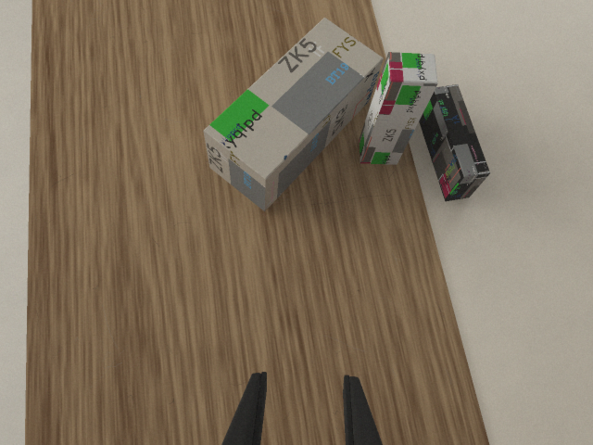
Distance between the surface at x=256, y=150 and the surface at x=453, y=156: 15.8 centimeters
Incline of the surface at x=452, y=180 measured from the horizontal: 90 degrees
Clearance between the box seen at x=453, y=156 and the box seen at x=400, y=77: 2.7 centimeters
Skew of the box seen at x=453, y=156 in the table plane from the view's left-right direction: 78 degrees
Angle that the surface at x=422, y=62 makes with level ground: 0 degrees
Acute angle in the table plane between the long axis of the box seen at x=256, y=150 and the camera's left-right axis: 50 degrees
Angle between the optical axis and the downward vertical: 22 degrees
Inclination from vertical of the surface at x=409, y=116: 0 degrees
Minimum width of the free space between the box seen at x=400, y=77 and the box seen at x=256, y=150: 1.7 centimeters
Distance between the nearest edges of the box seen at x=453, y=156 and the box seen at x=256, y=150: 4.6 centimeters
